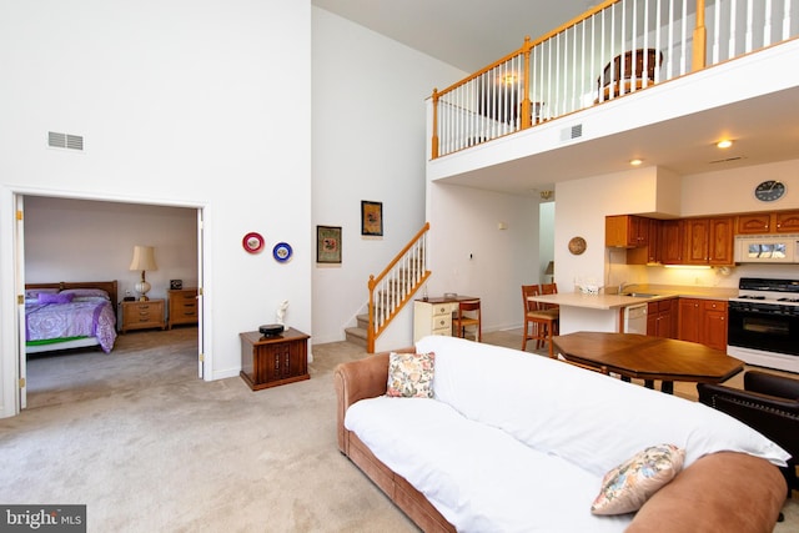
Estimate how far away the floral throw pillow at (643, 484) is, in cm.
133.8
